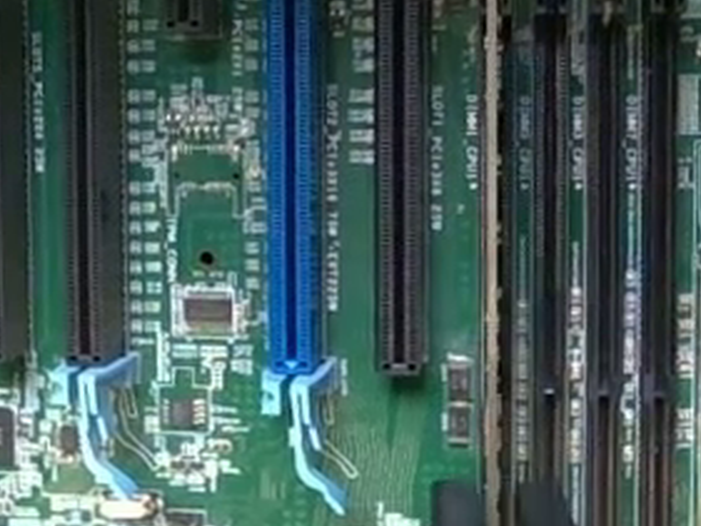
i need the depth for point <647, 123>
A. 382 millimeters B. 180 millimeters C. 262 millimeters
B.
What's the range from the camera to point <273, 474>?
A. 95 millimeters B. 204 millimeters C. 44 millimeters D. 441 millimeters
B.
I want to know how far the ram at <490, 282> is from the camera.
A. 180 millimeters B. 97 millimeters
A.
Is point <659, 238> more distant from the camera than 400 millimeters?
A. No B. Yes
A.
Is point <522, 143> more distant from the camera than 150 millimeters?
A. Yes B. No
A.
